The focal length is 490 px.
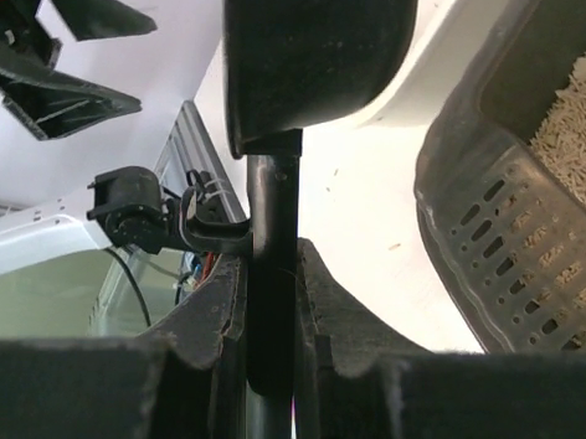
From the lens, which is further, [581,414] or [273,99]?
[273,99]

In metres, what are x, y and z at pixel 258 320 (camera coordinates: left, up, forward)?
(0.008, -0.023, 0.114)

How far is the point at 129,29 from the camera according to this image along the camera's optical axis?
41.9 centimetres

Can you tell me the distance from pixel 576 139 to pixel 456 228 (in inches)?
3.16

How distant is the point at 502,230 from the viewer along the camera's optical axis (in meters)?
0.216

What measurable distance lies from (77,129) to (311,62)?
1.136 ft

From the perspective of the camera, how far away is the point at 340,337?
8.5 centimetres

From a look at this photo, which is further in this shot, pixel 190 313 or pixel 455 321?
pixel 455 321

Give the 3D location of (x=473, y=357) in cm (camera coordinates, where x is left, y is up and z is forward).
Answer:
(-1.3, -1.0, 3.5)

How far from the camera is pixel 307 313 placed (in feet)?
0.321

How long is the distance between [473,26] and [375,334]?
9.45 inches

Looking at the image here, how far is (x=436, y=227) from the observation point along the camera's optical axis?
24.2cm

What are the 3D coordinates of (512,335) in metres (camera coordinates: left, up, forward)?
(-0.089, -0.047, 0.202)

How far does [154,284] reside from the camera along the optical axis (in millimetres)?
748

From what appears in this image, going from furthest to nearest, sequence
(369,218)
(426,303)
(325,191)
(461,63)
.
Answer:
(325,191) → (369,218) → (426,303) → (461,63)

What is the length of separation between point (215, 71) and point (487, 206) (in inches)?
24.05

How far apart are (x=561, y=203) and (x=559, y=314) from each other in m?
0.044

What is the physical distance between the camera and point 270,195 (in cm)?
10.8

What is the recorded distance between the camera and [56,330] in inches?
38.58

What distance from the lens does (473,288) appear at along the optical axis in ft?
0.724

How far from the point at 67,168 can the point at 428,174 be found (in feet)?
2.497

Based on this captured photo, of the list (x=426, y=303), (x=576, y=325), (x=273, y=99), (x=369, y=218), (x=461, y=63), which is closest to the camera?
(x=273, y=99)

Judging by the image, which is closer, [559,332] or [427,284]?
[559,332]
